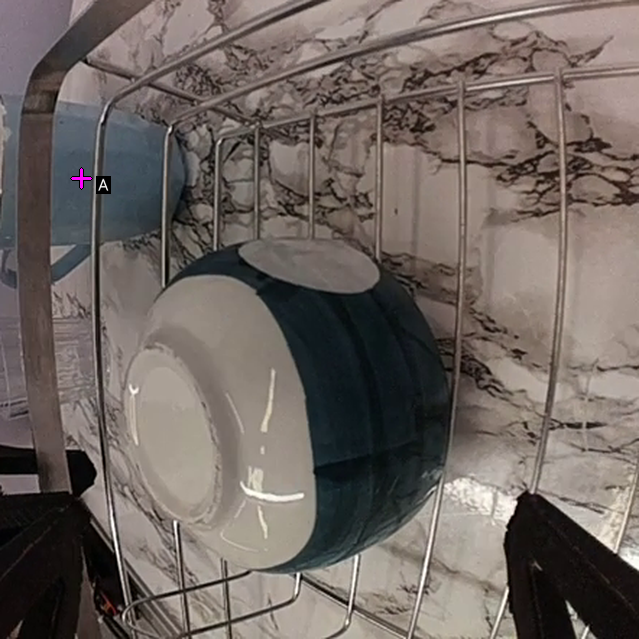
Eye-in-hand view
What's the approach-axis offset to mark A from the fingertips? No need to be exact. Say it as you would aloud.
One hundred seventy-one millimetres.

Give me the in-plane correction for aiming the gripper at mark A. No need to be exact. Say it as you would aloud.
Left by one hundred two millimetres, up by thirty-six millimetres.

